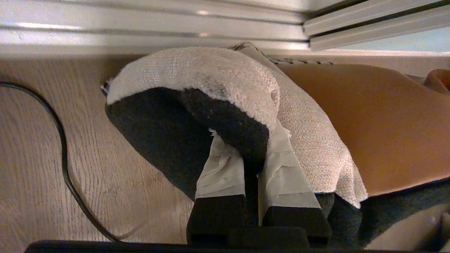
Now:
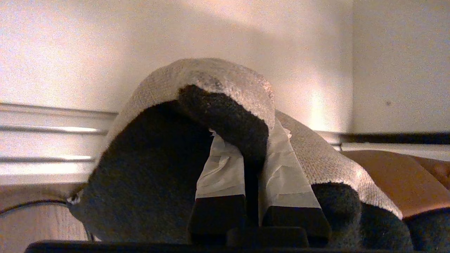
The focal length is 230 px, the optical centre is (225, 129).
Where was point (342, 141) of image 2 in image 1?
[303, 19]
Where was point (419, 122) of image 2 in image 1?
out of view
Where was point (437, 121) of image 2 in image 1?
out of view
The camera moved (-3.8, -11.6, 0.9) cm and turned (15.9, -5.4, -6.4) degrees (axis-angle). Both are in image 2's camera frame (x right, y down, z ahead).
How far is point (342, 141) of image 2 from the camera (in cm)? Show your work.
Same point in image 1: (303, 19)
Lens distortion: small
Corrected for the turn = (303, 19) rotated by (-15.9, 5.4, 6.4) degrees = (328, 97)
Parallax in y = 97 - 141 = -44 px
Pixels from centre = 97 - 129 = -32 px
Depth = (focal length · move down - pixels from centre · move ahead) / parallax = (230 · (-11.6) - (-32) · 0.9) / (-44) = (-2668 - (-28.8)) / (-44) = -2639.2 / (-44) = 60.0 cm
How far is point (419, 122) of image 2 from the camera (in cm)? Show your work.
Same point in image 1: out of view, so can't triangulate
Depth by eye ≈ 46.4 cm
